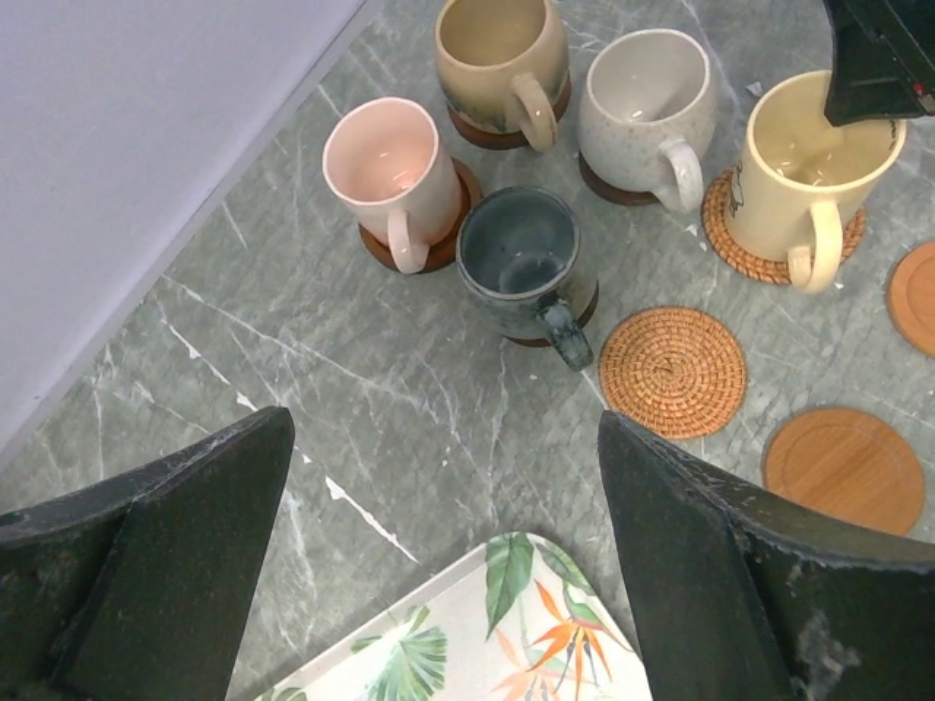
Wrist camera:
Is the smooth wooden disc at <910, 298> inside a full-height crop that spans from the image's right edge to the gripper?
Yes.
A person stands across from the camera looking straight at it. To that person, is the pink cup at <387, 167> on the left or right side of the smooth wooden disc at <910, 298>?
Right.
To move the woven coaster at <674, 368> farther from the frame's centre, would a right or left pan of the camera help?
Left.
